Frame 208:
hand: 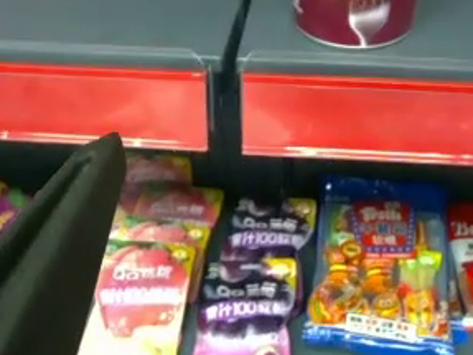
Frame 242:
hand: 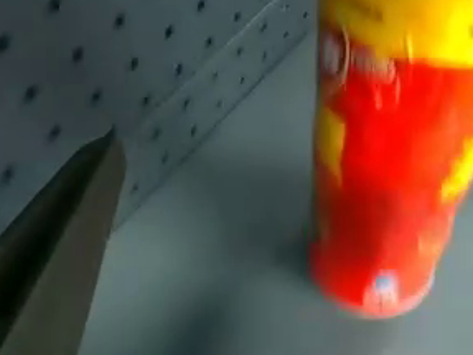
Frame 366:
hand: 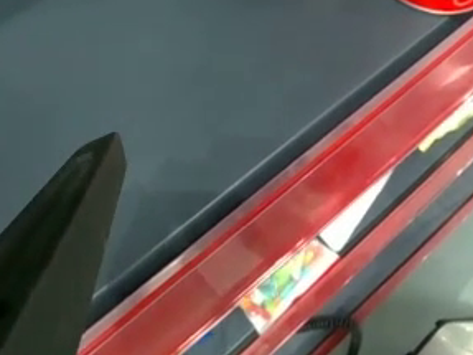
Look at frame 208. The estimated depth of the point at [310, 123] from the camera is 26.2 centimeters.
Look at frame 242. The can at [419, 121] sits 15.0 centimeters from the camera.
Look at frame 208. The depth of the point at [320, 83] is 25.6 centimeters.
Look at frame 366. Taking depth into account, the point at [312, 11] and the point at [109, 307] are 16.5 centimeters apart.
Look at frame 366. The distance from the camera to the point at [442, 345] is 92.3 centimeters.
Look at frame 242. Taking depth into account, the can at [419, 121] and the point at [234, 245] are 16.7 centimeters apart.
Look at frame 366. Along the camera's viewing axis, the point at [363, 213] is 64.3 centimeters out.
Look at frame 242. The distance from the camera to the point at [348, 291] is 24.7 centimeters.
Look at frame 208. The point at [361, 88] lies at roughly 25.2 centimeters from the camera.
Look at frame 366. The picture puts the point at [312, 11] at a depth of 26.3 centimeters.
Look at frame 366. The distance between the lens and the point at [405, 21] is 25.7 centimeters.
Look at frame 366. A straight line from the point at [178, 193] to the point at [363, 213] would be 45.7 centimeters long.
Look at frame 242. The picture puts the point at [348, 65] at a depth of 14.9 centimeters.
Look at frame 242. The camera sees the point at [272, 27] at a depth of 35.7 centimeters.
